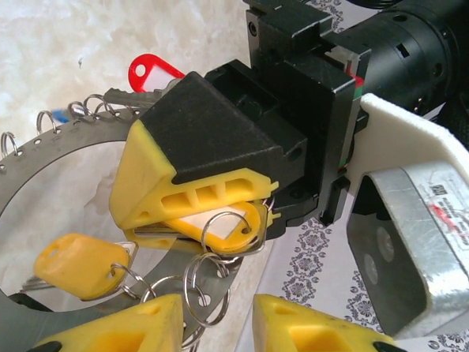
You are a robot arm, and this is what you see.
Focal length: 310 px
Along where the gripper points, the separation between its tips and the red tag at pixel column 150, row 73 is 10 centimetres.
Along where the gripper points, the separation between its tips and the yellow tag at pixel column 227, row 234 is 3 centimetres.
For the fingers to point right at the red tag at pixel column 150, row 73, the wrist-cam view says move up.
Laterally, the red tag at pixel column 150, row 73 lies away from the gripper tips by 3 centimetres to the left.
